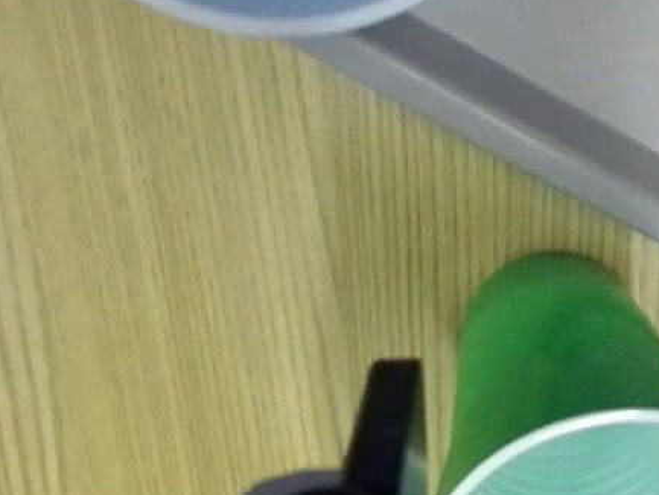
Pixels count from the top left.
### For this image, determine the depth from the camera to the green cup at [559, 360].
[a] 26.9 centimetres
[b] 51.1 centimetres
a

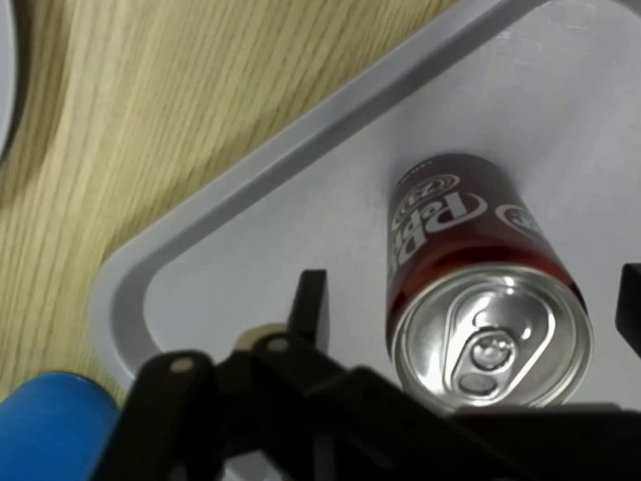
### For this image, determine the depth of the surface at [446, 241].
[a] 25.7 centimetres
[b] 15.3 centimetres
b

